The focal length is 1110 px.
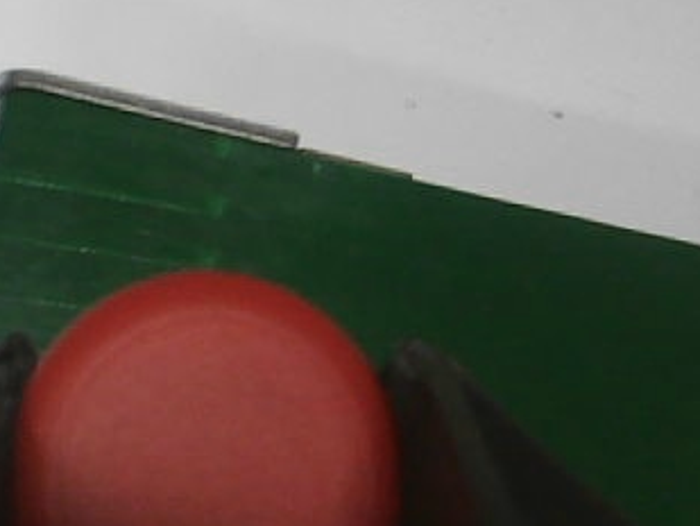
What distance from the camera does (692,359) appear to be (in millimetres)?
308

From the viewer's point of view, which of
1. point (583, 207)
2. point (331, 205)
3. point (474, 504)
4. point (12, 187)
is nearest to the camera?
point (474, 504)

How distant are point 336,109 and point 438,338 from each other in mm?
119

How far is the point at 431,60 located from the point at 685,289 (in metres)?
0.129

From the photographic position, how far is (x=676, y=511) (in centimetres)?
29.3

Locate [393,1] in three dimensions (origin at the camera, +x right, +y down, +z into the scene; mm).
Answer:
(16, -94, 400)

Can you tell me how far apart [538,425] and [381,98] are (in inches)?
5.56

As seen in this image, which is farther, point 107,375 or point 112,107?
point 112,107

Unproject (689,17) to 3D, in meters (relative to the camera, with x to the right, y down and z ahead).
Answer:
(0.128, -0.094, 0.437)

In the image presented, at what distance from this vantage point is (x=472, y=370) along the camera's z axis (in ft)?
0.946

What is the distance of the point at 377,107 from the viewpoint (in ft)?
1.263

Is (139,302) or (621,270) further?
(621,270)

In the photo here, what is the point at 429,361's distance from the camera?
0.384ft

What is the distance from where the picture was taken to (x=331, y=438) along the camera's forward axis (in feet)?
0.358

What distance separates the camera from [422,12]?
403 millimetres

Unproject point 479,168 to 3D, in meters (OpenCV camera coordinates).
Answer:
(0.044, -0.033, 0.389)

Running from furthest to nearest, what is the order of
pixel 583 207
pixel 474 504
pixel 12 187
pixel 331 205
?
1. pixel 583 207
2. pixel 331 205
3. pixel 12 187
4. pixel 474 504

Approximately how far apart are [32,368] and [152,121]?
0.174 metres

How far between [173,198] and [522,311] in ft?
0.311

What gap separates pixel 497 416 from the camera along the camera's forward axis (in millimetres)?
107

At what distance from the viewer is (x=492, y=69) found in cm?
40.4

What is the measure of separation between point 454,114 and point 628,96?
6.9 centimetres

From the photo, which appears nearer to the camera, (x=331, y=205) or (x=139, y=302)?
(x=139, y=302)
